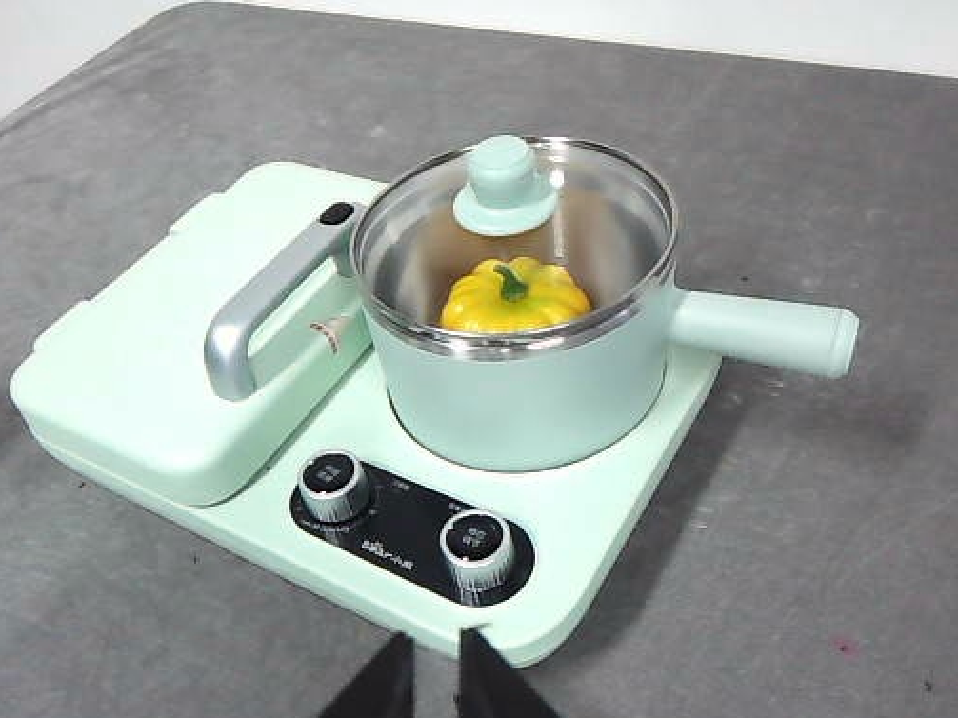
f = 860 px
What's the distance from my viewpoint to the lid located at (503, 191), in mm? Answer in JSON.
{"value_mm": 390}
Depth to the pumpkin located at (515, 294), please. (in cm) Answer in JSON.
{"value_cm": 44.2}
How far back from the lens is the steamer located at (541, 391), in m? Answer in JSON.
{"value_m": 0.392}
